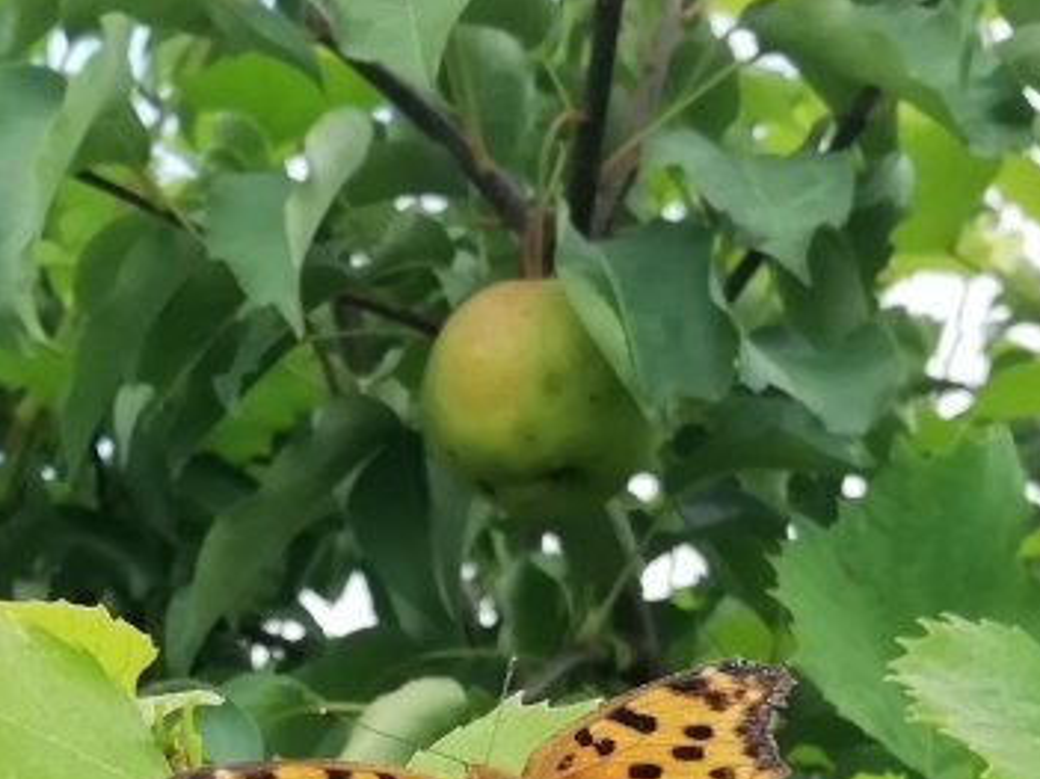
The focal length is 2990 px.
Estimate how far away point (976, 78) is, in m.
0.558
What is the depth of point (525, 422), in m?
0.559
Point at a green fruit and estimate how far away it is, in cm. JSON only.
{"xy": [528, 404], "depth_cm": 55.7}
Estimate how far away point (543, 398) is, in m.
0.555
